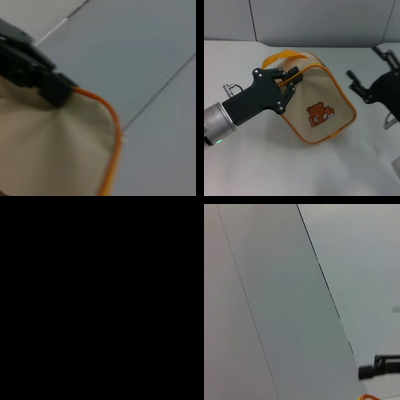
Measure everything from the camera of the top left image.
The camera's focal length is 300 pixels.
Query: Depth estimate for the spot at (49, 2), please. Use m. Return JSON.
Result: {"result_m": 0.82}
Query: Not the pixel distance, the real one: how far is the spot at (68, 31) from the spot at (37, 24)? Use m. Return JSON.
Result: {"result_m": 0.09}
Query: Which is farther out, the spot at (35, 3) or the spot at (132, 174)? Return JSON.
Result: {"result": "spot at (35, 3)"}
Query: How far from the camera would you say the spot at (37, 24) is? Use m. Return JSON.
Result: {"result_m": 0.83}
Query: Give the depth of the spot at (165, 19) relative to the camera. Use m. Return JSON.
Result: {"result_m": 0.72}
Query: how far apart the spot at (165, 19) and the spot at (49, 2)
Use m. Return JSON.
Result: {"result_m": 0.32}
Query: depth from camera for the spot at (68, 31)
Use m. Return JSON.
Result: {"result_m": 0.84}
